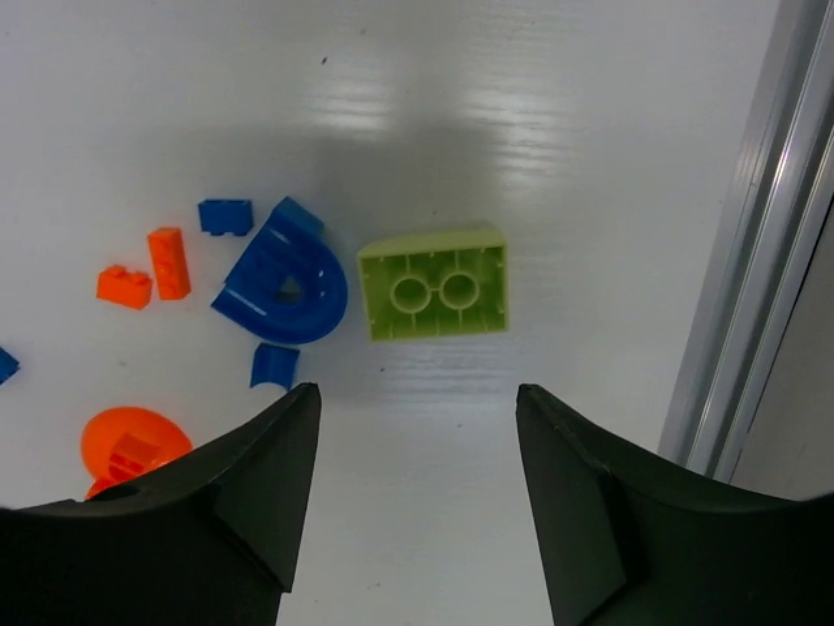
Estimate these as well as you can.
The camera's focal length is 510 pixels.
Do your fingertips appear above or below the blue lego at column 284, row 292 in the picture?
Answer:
Below
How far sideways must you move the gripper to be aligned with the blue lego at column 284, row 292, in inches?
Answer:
Left 1.9 in
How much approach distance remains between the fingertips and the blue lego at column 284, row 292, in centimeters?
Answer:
4.9 cm
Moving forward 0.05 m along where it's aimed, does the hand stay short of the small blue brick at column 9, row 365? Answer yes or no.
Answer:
No
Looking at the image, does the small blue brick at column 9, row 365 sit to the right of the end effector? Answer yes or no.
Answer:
No
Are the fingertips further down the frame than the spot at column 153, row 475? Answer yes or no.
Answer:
No
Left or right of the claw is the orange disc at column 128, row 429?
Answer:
Left
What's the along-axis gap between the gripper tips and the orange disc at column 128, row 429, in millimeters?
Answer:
23 mm
